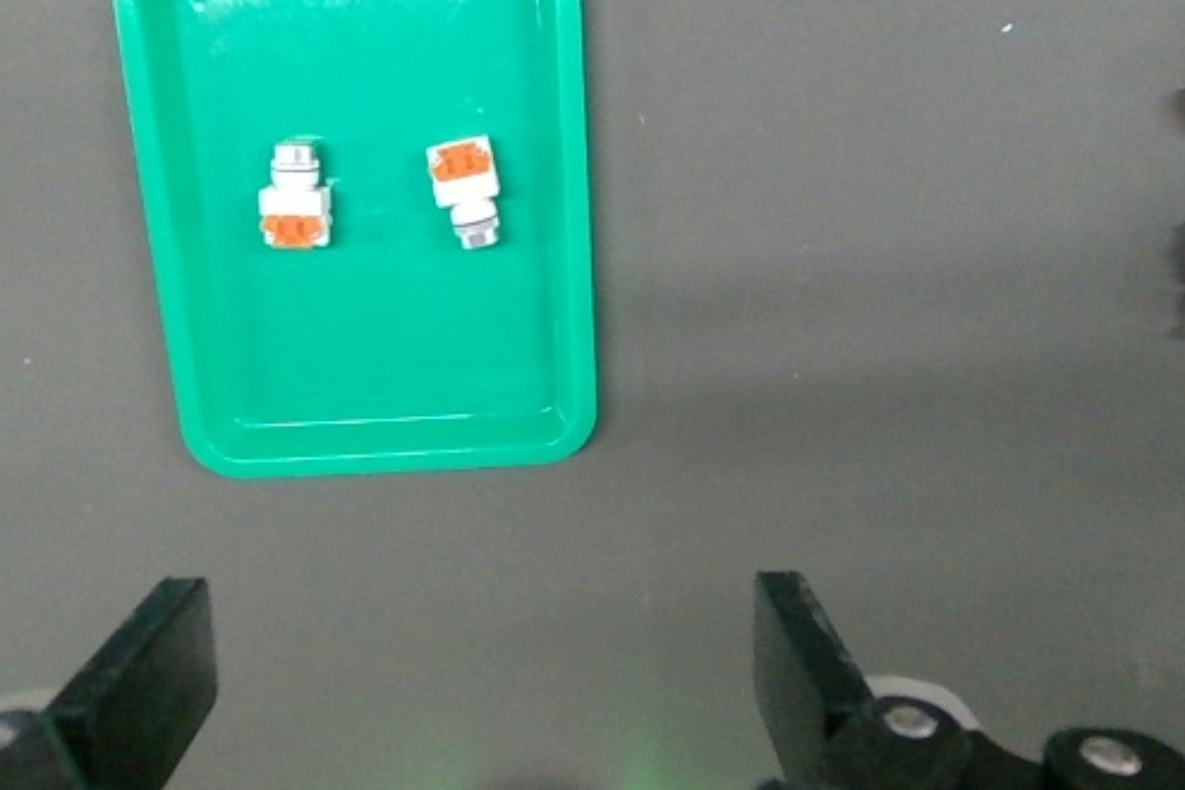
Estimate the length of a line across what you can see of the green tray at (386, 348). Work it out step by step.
Physical span: about 26.2 cm
Edges: (147, 208), (587, 186)
Span in the image = sqrt((587 - 147)^2 + (208 - 186)^2) = 441 px
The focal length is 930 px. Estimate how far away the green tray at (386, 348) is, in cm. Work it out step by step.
Depth = focal length * physical span / span in the image = 930 * 26.2 / 441 = 55.3 cm
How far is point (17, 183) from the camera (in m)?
0.57
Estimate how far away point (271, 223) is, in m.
0.55
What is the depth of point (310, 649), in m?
0.66
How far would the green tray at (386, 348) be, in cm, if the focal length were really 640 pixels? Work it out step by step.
Depth = focal length * physical span / span in the image = 640 * 26.2 / 441 = 38.0 cm
